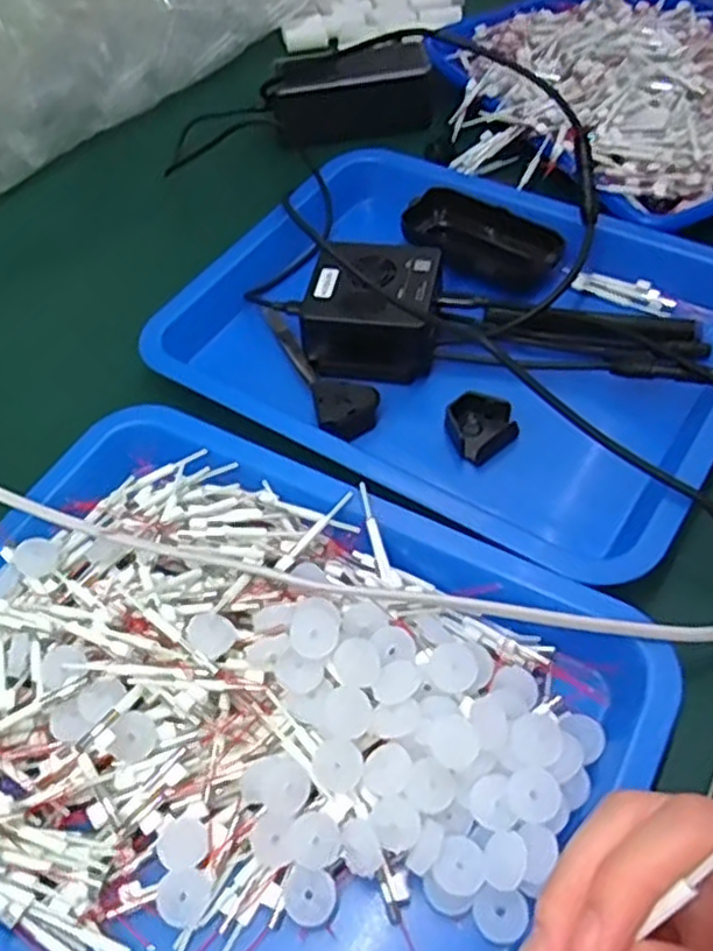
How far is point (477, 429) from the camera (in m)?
0.445
